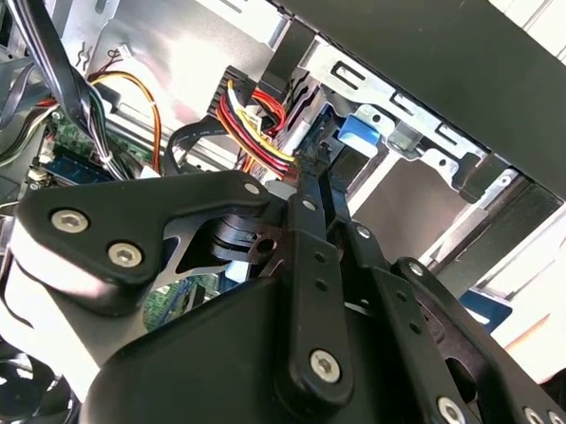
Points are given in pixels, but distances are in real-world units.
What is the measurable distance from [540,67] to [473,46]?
2.6 centimetres

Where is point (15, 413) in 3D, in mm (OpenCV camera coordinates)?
(-219, 165, 307)

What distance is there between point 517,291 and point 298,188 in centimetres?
37.6

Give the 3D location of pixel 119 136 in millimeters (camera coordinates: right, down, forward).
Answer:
(-135, -63, 309)

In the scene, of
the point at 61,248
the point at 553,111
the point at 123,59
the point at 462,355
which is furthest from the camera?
the point at 123,59

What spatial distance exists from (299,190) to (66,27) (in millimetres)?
190

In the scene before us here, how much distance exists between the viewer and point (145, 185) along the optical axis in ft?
0.30

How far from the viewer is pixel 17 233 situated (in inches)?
2.70

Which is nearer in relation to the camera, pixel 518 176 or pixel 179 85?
pixel 518 176

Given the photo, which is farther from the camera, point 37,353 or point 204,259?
point 204,259

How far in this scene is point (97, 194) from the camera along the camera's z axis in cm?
8.1

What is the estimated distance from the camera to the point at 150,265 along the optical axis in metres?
0.07

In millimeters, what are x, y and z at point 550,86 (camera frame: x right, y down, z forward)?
(93, -44, 129)

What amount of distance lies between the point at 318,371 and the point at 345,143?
112 millimetres

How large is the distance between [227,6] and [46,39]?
9.5 cm

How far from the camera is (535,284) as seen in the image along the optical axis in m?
0.40

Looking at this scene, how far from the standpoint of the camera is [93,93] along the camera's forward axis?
22.9 cm

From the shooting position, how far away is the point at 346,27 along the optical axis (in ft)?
0.39

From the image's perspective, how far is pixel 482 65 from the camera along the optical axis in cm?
12.5

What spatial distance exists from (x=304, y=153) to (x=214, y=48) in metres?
0.16

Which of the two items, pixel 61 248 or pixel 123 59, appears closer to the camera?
pixel 61 248

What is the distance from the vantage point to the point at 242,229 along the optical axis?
112 mm

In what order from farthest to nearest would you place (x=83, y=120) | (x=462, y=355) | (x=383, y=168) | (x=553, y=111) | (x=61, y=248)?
1. (x=83, y=120)
2. (x=383, y=168)
3. (x=553, y=111)
4. (x=462, y=355)
5. (x=61, y=248)
